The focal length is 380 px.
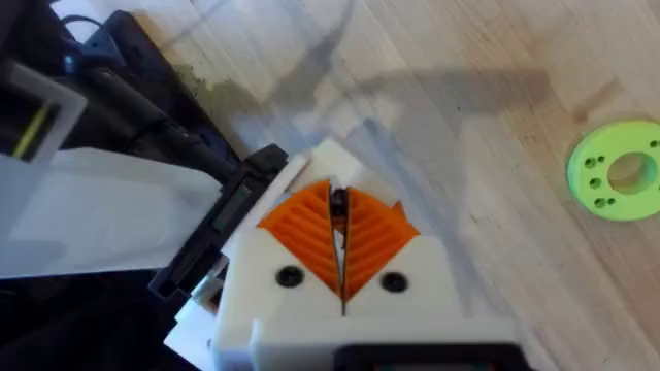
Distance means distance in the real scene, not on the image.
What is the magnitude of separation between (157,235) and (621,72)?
0.381m

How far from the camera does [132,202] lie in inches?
6.33

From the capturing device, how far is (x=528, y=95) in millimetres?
341

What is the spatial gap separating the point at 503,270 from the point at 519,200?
0.248 feet

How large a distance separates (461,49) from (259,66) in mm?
193

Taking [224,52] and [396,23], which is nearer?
[396,23]

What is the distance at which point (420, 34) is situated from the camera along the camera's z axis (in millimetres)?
343

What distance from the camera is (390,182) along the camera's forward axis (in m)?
0.382

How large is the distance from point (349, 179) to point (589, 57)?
0.865 feet

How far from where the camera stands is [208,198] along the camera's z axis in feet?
0.639

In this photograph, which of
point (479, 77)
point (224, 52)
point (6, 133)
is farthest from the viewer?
point (224, 52)

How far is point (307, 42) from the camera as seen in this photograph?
0.362 m

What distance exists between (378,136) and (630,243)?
0.260 meters

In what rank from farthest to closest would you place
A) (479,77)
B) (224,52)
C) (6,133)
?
1. (224,52)
2. (479,77)
3. (6,133)

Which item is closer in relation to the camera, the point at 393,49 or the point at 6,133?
the point at 6,133

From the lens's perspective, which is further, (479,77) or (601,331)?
(601,331)

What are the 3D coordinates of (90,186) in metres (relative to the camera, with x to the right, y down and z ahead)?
(-0.093, 0.002, 0.143)

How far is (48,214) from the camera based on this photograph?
136 millimetres

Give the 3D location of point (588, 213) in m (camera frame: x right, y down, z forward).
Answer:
(0.241, 0.032, 0.358)

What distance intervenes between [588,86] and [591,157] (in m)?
0.063

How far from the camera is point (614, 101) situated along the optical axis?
331 millimetres

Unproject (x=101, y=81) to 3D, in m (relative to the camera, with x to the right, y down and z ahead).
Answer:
(-0.135, -0.057, 0.218)

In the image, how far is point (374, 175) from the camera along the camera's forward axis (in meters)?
0.208
